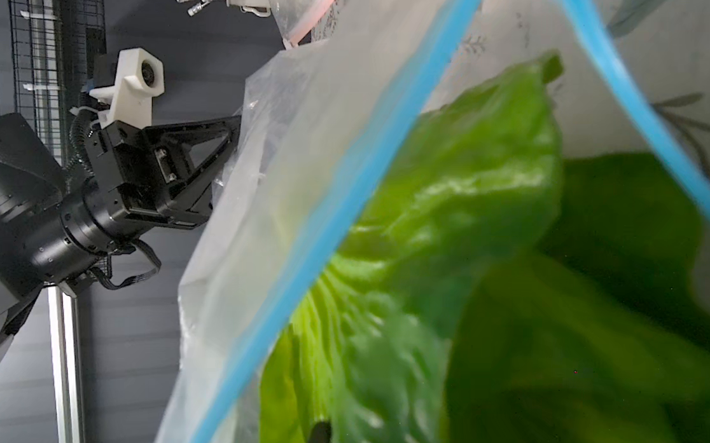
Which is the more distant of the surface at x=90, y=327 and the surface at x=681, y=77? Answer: The surface at x=90, y=327
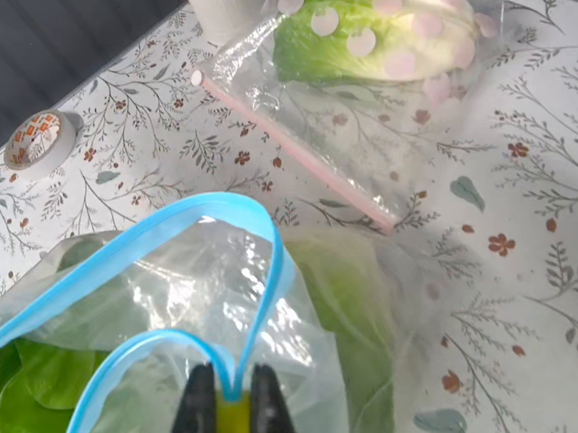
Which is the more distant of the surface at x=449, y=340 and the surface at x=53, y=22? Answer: The surface at x=53, y=22
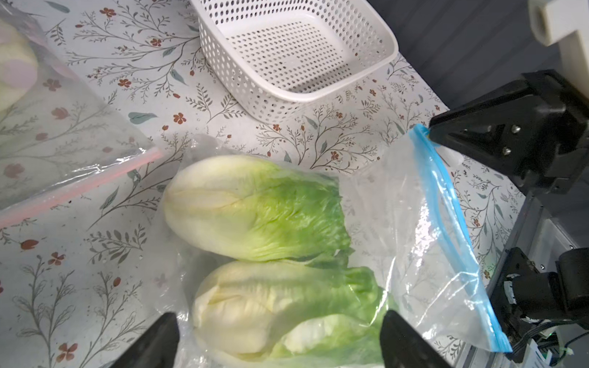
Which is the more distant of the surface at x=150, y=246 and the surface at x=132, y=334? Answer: The surface at x=150, y=246
